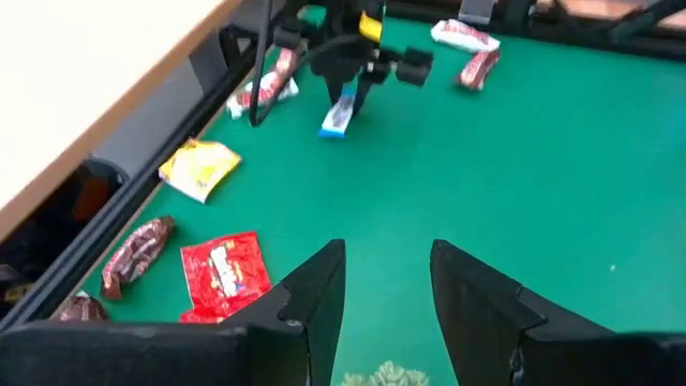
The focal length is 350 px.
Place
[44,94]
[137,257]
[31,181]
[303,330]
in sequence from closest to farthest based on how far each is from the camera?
1. [303,330]
2. [137,257]
3. [31,181]
4. [44,94]

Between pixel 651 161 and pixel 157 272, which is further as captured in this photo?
pixel 651 161

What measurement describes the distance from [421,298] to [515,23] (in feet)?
1.571

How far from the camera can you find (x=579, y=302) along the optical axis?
0.309m

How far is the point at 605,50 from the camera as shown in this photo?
527mm

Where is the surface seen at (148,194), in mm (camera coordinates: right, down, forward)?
(-223, -2, 389)

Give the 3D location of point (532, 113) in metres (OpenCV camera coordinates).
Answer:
(0.245, -0.109, 0.454)

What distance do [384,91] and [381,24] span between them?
13.7 centimetres

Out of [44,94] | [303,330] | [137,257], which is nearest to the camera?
[303,330]

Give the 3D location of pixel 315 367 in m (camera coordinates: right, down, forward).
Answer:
(-0.006, 0.035, 0.070)

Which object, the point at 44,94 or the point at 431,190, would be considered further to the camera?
the point at 44,94

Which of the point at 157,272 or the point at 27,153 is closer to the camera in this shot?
the point at 157,272

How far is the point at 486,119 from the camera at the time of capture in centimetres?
44.8

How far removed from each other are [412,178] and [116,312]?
12.66 inches

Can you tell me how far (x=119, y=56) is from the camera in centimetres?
52.6

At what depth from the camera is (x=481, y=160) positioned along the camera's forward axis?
40.8 cm

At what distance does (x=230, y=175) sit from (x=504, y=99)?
37.2 centimetres

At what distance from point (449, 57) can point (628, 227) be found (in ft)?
1.076

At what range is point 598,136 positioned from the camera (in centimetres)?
42.6

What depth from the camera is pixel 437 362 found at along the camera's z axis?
28.3 centimetres

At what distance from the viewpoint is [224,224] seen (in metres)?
0.365

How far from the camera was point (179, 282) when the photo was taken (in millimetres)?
328

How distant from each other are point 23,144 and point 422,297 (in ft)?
1.630
